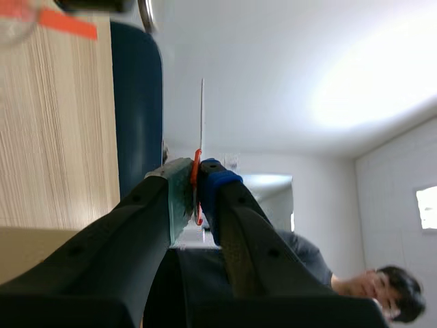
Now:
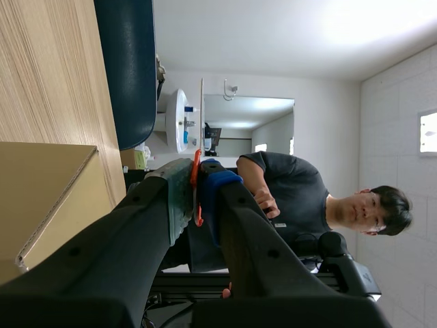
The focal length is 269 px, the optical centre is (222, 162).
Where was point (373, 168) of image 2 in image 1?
[377, 244]
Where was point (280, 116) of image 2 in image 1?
[280, 191]
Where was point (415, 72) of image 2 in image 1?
[404, 151]
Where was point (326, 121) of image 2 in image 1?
[325, 196]
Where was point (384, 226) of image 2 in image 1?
[398, 310]
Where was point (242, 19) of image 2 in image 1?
[240, 105]
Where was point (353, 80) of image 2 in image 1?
[347, 158]
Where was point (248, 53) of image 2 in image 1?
[247, 133]
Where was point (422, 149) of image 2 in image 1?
[424, 226]
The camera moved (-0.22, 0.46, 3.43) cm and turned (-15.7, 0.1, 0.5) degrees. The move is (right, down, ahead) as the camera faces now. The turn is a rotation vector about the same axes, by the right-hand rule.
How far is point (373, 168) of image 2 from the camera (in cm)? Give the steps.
Same point in image 1: (377, 244)
Lens distortion: small
Without the rotation = (377, 244) rotated by (15.7, -0.1, -0.5) degrees = (370, 167)
Parallax in x = 370 - 373 = -3 px, too small to triangulate
Depth ≈ 259.4 cm
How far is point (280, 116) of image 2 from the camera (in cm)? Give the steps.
Same point in image 1: (280, 191)
Lens distortion: small
Without the rotation = (280, 191) rotated by (15.7, -0.1, -0.5) degrees = (280, 116)
Parallax in x = 280 - 280 = 0 px, too small to triangulate
Depth ≈ 308.6 cm
